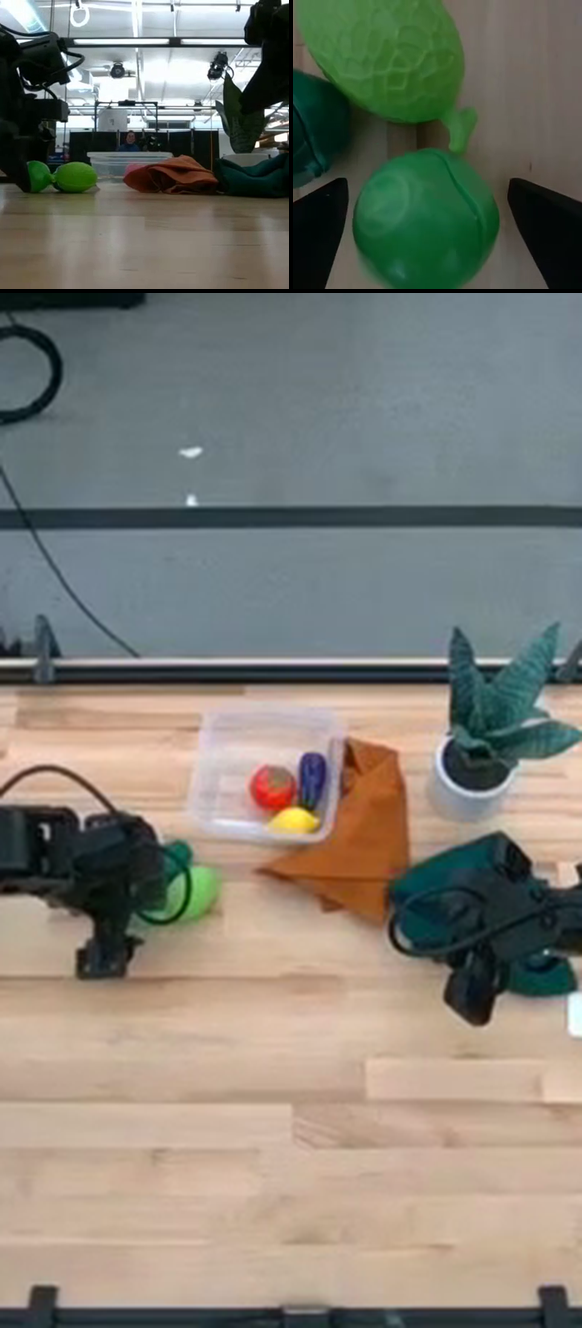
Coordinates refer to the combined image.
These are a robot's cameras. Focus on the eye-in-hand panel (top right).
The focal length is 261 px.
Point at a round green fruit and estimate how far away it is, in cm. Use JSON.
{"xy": [424, 217], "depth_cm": 7.5}
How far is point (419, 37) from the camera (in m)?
0.080
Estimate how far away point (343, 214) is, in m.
0.098
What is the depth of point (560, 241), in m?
0.077
